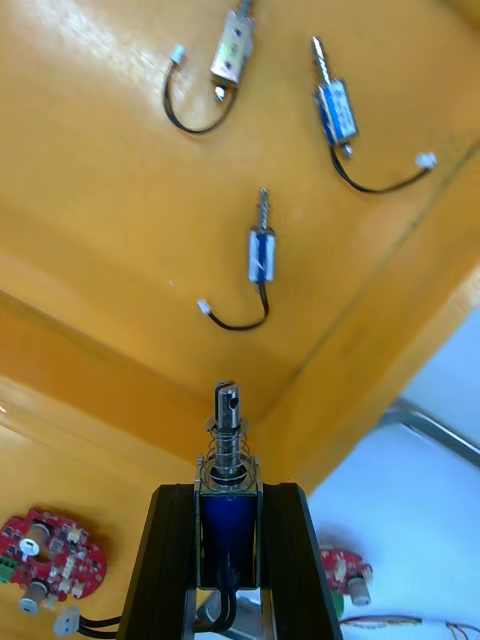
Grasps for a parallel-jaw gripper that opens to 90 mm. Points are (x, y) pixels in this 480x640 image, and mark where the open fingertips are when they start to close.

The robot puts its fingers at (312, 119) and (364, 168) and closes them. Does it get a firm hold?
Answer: No

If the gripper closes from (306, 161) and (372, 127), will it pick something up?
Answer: Yes

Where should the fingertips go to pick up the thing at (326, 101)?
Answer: [[304, 138], [364, 110]]

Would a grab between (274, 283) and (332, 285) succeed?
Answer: No

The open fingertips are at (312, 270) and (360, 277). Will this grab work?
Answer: No

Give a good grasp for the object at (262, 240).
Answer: [[229, 254], [289, 254]]

